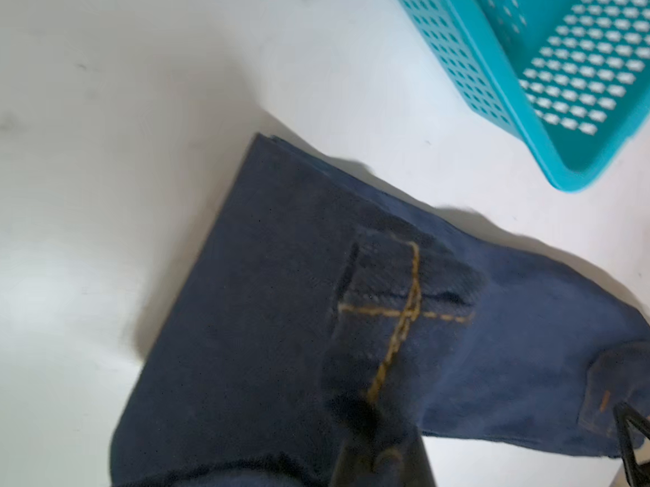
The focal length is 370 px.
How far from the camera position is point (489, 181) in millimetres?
317

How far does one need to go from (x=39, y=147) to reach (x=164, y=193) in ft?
0.194

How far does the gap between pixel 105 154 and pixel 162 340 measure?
11.3 cm

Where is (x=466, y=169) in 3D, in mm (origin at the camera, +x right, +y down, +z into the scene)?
(122, -60, 304)

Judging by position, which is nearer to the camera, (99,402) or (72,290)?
(72,290)

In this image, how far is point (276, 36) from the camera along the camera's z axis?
0.231m

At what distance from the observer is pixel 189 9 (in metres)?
0.215

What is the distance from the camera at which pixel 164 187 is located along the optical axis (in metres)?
0.241

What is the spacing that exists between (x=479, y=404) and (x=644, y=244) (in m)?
0.296

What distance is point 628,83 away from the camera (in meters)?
0.215

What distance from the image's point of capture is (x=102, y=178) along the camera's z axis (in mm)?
230

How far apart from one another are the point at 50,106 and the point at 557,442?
2.020 feet

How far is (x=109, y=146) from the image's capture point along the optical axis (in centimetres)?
22.6

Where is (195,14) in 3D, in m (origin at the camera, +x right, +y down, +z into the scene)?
(-0.069, -0.118, 0.216)

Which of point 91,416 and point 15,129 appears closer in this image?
point 15,129

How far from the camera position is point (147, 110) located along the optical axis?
0.738ft

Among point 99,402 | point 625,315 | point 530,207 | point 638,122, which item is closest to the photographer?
point 638,122

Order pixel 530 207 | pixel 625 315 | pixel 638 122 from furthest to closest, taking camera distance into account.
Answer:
pixel 625 315 → pixel 530 207 → pixel 638 122

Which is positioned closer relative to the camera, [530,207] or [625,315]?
[530,207]

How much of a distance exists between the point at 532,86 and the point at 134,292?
310 mm

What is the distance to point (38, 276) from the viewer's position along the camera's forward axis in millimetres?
237

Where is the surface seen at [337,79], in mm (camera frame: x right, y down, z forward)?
(10, -103, 249)

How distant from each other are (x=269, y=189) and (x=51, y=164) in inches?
4.39
